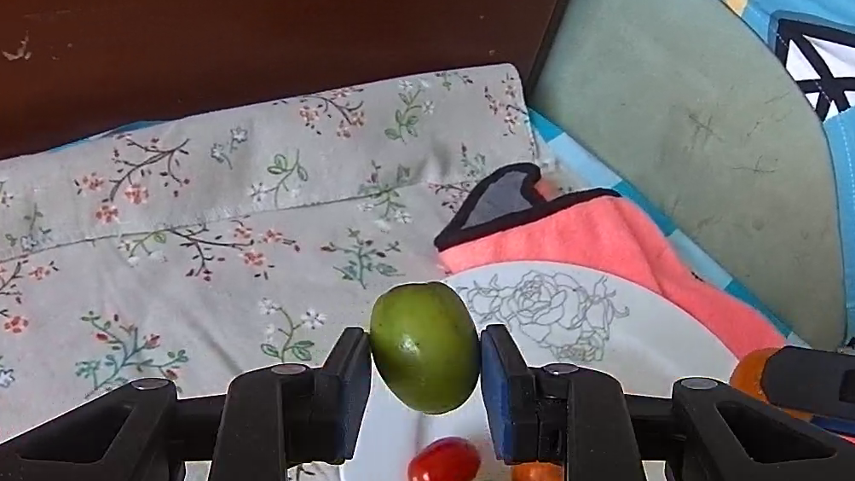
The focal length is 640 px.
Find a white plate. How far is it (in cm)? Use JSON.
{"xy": [609, 333], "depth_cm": 29.5}
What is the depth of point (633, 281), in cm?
31.9
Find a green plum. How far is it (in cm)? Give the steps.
Pixel: (424, 359)
Opposite edges: (416, 284), (434, 413)
Apparent size = √((434 - 416)² + (413 - 284)²) = 130 px
Real size ≈ 3.1 cm
Depth = focal length × real size / apparent size = 640 × 3.1 / 130 = 15.3 cm
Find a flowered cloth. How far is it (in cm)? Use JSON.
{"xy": [89, 231], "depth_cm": 27.8}
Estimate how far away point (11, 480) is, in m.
0.060
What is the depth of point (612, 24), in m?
0.453
